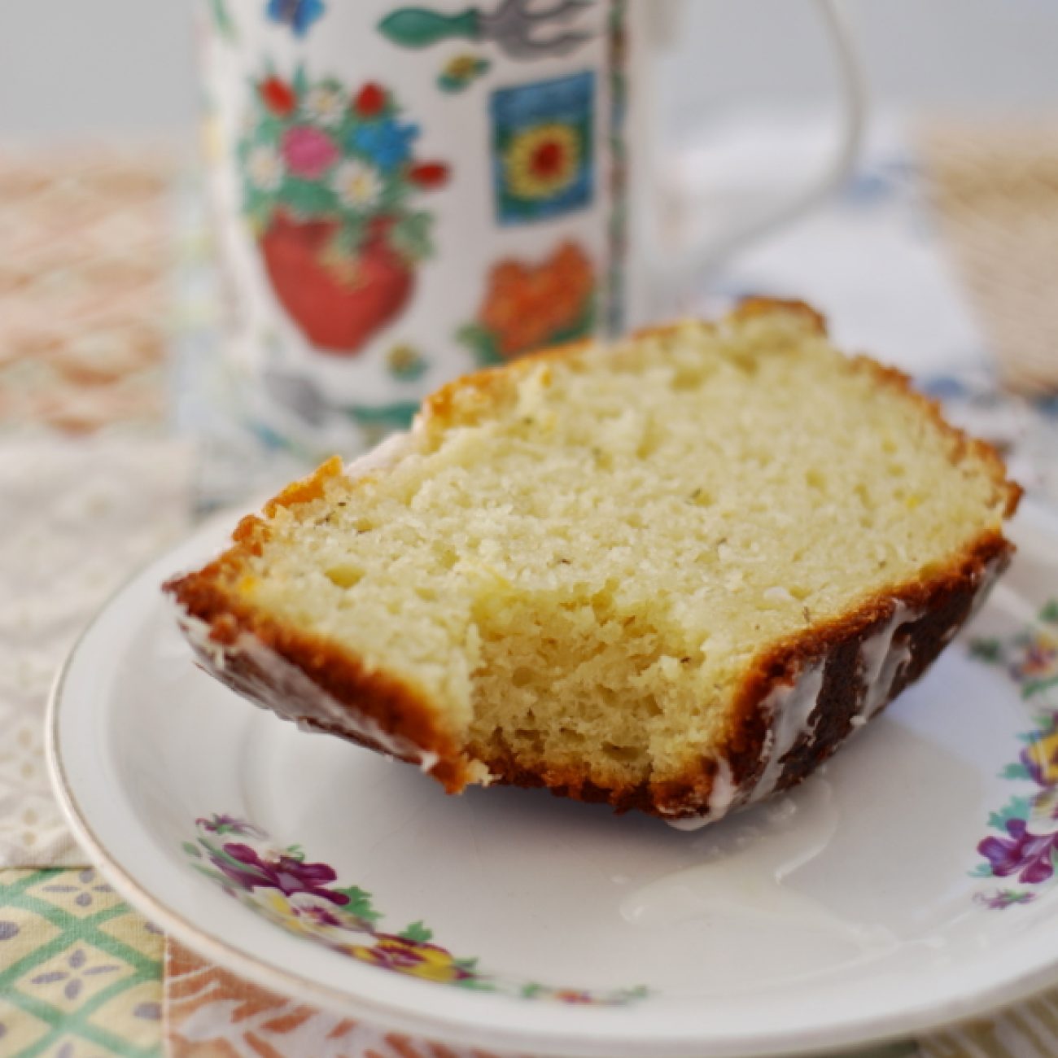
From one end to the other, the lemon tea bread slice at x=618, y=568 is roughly 10.0 centimetres.
